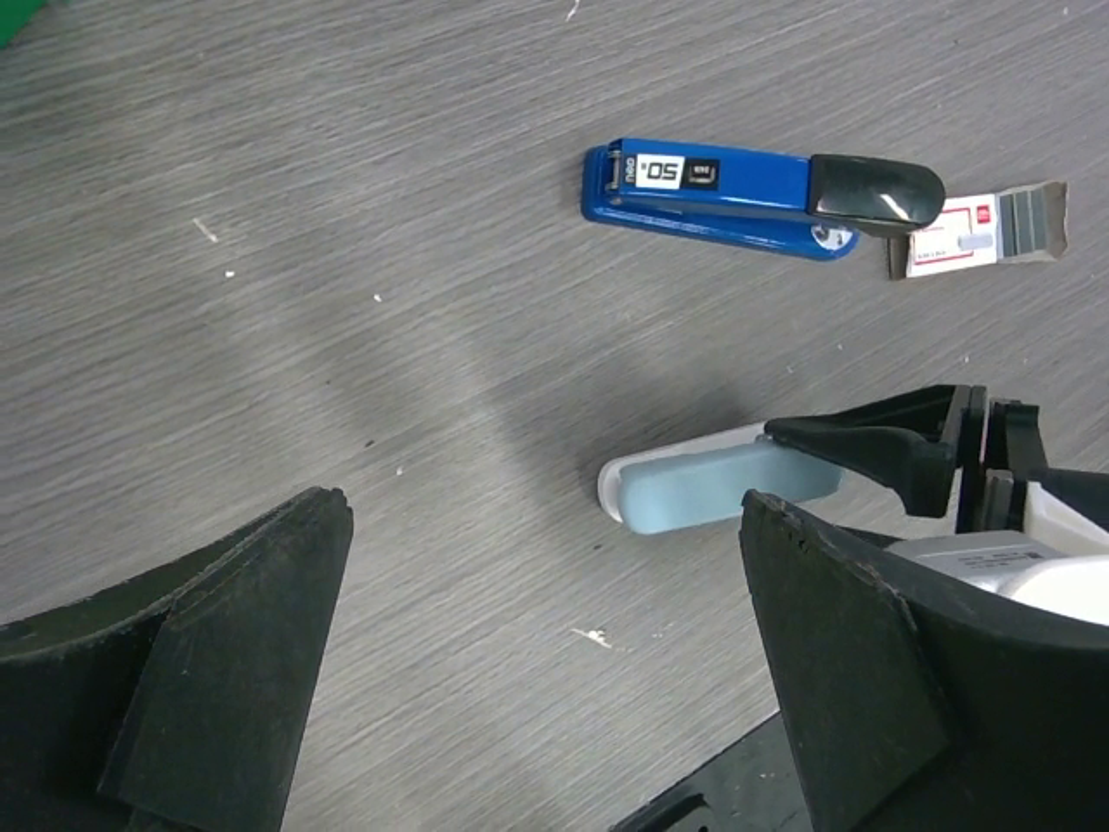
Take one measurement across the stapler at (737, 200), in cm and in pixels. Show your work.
Physical span ~ 15.1 cm
Opposite edges: (583, 188), (936, 216)
Span in the image = sqrt((936 - 583)**2 + (216 - 188)**2) = 354 px
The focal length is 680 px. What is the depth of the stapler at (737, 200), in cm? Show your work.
Depth = focal length * physical span / span in the image = 680 * 15.1 / 354 = 29.0 cm
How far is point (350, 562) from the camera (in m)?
0.29
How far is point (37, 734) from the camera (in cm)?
5.9
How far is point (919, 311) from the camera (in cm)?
38.0
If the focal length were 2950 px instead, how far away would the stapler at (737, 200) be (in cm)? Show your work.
Depth = focal length * physical span / span in the image = 2950 * 15.1 / 354 = 125.8 cm
